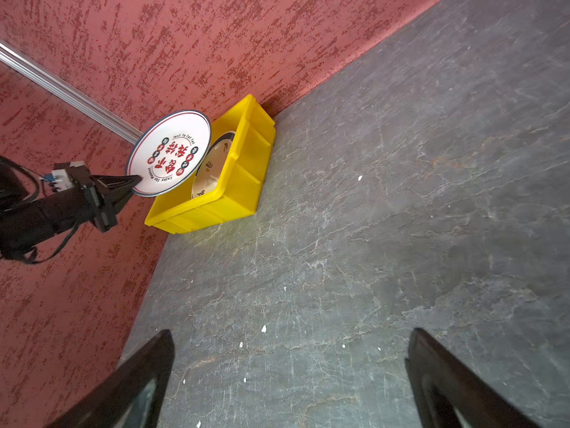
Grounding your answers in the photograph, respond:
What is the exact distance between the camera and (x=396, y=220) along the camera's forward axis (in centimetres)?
27.7

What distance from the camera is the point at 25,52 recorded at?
0.612m

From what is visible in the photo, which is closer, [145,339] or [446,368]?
[446,368]

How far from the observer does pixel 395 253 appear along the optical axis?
0.261 m

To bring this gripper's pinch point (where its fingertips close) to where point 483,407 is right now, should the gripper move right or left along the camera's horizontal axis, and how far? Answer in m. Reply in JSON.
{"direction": "right", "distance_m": 0.049}

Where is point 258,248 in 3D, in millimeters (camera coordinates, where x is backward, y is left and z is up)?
(-428, 46, -57)

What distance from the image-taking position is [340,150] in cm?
39.2

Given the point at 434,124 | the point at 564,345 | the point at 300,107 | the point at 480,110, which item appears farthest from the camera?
the point at 300,107

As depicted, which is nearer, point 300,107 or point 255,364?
point 255,364

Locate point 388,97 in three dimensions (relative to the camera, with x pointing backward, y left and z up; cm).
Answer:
(-36.9, -16.2, 17.1)

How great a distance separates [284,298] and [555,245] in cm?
27.5

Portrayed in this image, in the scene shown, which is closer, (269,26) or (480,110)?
(480,110)

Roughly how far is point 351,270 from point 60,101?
0.893m

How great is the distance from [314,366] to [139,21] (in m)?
0.681

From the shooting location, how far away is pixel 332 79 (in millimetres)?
503

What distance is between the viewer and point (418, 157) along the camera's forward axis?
29.2 centimetres

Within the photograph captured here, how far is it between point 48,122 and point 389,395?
3.064 feet

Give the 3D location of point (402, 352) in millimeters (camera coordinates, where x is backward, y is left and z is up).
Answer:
(-220, -107, -117)

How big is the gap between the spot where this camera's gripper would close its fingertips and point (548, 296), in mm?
208

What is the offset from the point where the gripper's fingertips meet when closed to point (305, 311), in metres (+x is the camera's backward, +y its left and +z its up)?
(-0.213, -0.026, -0.067)

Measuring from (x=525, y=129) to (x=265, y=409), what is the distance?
0.391 meters

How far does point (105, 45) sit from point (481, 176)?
776mm

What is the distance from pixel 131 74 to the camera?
617 millimetres

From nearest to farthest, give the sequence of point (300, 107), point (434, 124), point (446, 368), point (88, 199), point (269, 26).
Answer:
point (446, 368) → point (434, 124) → point (88, 199) → point (269, 26) → point (300, 107)

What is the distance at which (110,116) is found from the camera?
0.739 metres

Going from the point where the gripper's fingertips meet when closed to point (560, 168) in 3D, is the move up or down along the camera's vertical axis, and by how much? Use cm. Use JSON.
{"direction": "up", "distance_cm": 8.4}

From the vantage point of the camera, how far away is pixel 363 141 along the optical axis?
14.34 inches
